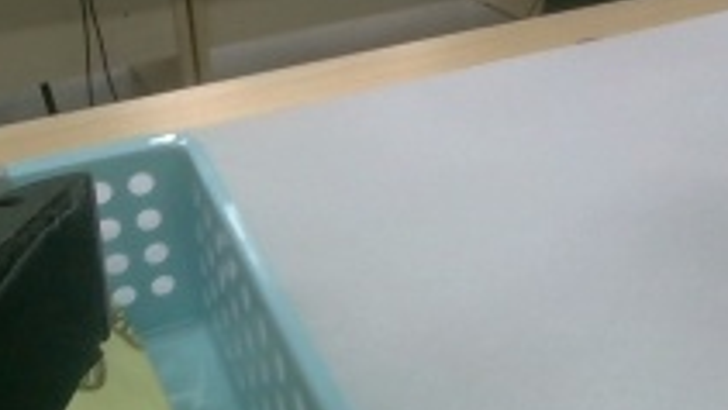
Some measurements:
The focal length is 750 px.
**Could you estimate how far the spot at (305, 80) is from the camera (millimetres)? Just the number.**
556

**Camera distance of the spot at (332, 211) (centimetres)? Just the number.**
38.3

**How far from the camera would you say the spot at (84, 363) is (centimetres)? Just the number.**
9.0

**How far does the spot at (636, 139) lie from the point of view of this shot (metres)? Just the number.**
0.444

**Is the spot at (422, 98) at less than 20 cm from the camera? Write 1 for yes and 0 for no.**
0

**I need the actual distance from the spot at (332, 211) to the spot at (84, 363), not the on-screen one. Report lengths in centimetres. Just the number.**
29.4

